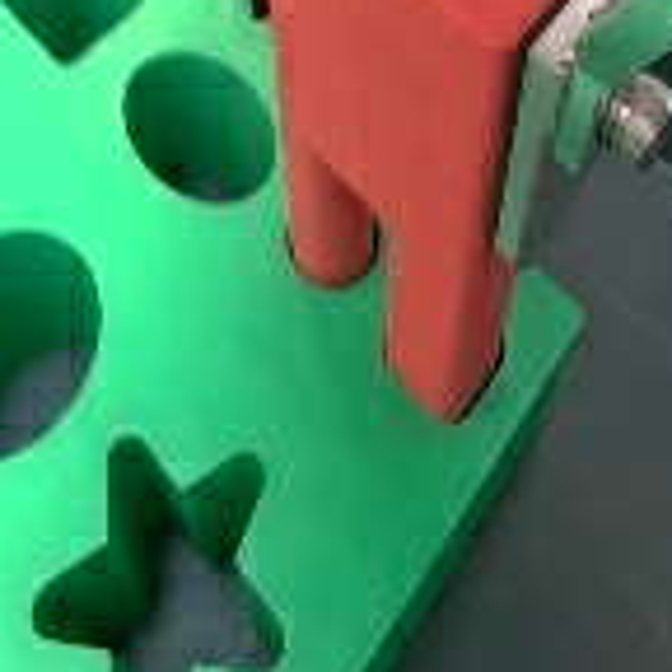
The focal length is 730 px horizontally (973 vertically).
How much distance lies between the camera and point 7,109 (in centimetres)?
22.3

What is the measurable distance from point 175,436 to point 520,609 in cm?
10.6

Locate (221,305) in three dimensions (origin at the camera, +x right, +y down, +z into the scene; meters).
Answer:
(-0.030, -0.006, 0.196)

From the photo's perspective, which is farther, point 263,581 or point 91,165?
point 91,165

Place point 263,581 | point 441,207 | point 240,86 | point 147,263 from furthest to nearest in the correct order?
point 240,86 → point 147,263 → point 263,581 → point 441,207

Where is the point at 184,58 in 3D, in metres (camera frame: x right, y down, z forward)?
(-0.049, -0.068, 0.233)

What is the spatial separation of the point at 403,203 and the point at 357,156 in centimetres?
1.2

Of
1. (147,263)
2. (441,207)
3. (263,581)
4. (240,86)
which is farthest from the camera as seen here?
(240,86)

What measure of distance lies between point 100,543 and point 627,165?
0.698ft

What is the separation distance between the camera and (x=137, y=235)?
0.204m

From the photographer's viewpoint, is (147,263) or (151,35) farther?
(151,35)

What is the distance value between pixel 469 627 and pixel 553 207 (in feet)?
0.395

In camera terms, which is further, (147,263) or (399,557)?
(147,263)

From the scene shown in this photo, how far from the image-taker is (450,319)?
15.1cm

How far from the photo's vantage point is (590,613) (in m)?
0.214

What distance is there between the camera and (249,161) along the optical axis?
25.1cm

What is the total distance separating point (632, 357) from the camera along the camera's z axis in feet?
0.802

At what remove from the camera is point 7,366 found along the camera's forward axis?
0.772 ft

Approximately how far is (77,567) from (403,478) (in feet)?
0.252

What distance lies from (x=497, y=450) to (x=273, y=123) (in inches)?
3.95

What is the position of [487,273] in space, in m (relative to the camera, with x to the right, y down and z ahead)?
(0.030, -0.009, 0.141)

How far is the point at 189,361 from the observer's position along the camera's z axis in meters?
0.190

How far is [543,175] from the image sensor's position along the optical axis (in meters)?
0.113
